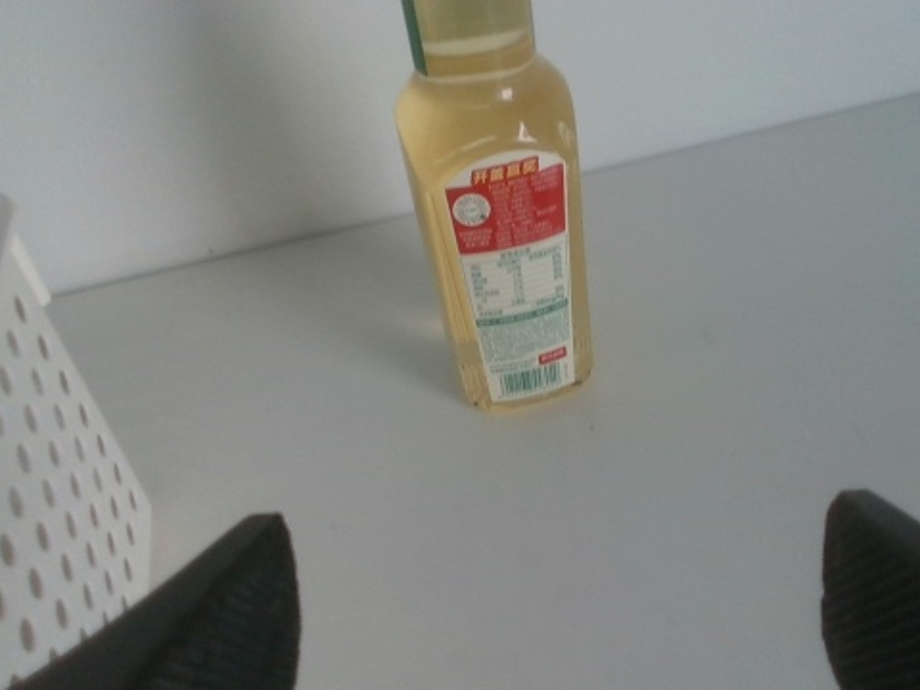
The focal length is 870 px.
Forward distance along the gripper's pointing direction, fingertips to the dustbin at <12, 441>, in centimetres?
Looks like 11.0 centimetres.
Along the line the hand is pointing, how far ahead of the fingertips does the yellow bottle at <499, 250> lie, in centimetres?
19.2 centimetres along the approach axis.
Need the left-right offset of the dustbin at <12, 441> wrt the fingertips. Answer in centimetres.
Roughly 14.6 centimetres to the left for the dustbin at <12, 441>.
